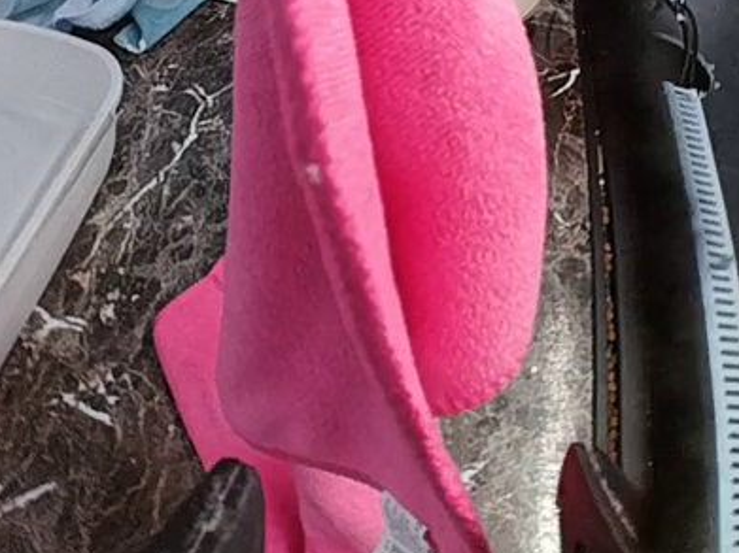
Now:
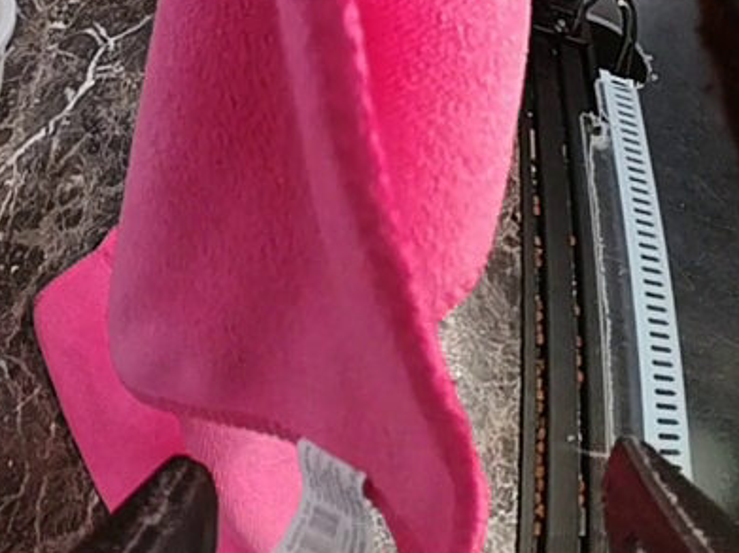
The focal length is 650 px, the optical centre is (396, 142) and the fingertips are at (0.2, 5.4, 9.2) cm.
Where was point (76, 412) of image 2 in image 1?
[192, 415]
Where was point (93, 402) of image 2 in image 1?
[207, 405]
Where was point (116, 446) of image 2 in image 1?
[227, 443]
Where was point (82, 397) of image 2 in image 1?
[197, 401]
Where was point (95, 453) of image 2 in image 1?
[208, 450]
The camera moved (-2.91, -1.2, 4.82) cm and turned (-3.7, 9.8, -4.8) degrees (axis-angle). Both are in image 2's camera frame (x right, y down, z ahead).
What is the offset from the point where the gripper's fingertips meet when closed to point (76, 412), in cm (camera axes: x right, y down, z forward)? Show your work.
Same point in image 1: (192, 415)
Lens distortion: too large to triangulate
Depth by eye: about 28.4 cm
Right of the camera: about -16.3 cm
Down from the camera: about 13.8 cm
Offset = (right, down, depth) - fingertips = (-16.3, 13.8, 28.4) - (0.2, 5.4, 9.2) = (-16.5, 8.4, 19.2) cm
Is that point where the fingertips would close? no
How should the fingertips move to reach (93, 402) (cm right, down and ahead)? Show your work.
Same point in image 1: (207, 405)
Lens distortion: too large to triangulate
Depth by eye: about 28.7 cm
Right of the camera: about -15.4 cm
Down from the camera: about 13.3 cm
Offset = (right, down, depth) - fingertips = (-15.4, 13.3, 28.7) - (0.2, 5.4, 9.2) = (-15.6, 7.9, 19.5) cm
Is that point where the fingertips would close? no
